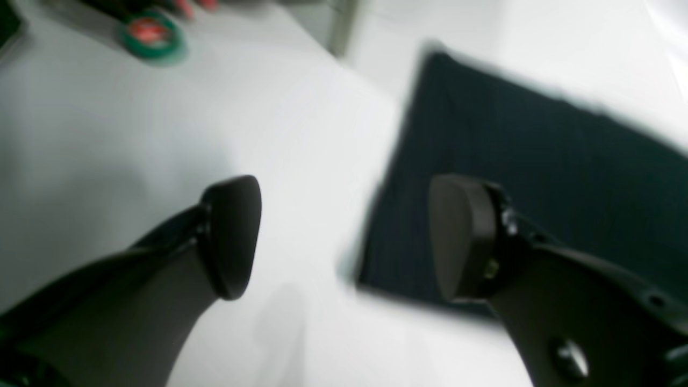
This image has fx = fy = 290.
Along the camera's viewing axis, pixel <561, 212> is 29.2 centimetres out.
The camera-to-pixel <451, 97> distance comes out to 34.2 centimetres.
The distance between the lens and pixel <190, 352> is 20.7 centimetres.
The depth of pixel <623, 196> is 30.8 centimetres.
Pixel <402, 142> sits 30.6 centimetres from the camera.
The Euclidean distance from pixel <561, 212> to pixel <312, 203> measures 25.0 centimetres.
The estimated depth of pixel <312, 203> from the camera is 26.7 centimetres.
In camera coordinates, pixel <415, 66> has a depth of 35.5 centimetres.
